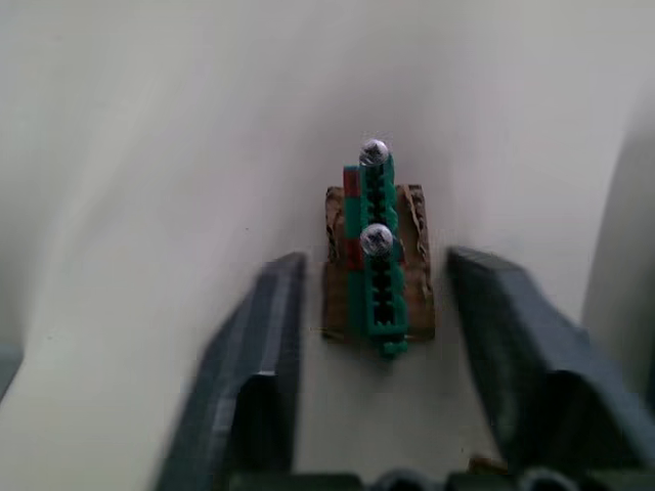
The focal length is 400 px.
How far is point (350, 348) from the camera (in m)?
0.096
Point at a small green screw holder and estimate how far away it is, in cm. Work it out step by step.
Pixel: (383, 315)
Endpoints: (365, 145), (380, 352)
Apparent span = √((380 − 365)² + (352 − 145)²) = 208 px
True span ≈ 4.7 cm
Depth = focal length × true span ÷ apparent span = 400 × 4.7 ÷ 208 = 9.0 cm
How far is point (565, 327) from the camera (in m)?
0.066
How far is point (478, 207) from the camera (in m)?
0.106
